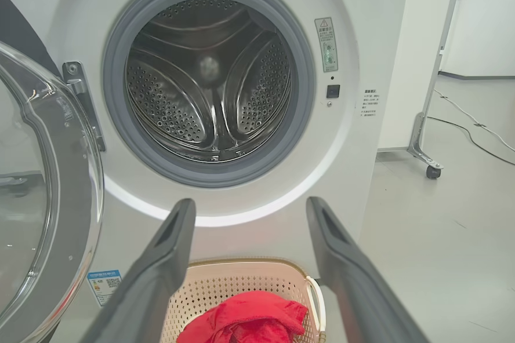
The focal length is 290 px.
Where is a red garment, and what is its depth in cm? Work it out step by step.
Location: (249, 327)
Endpoints: (184, 328), (304, 331)
Apparent size = sqrt((304 - 184)^2 + (331 - 328)^2) = 120 px
True size: about 19.1 cm
Depth = focal length * true size / apparent size = 290 * 19.1 / 120 = 46.2 cm
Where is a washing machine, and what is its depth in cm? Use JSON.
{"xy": [113, 84], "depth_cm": 41.1}
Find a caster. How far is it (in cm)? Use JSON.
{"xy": [432, 172], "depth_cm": 109.7}
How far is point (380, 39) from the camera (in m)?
0.418
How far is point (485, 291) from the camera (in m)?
0.629
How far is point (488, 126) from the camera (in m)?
1.614
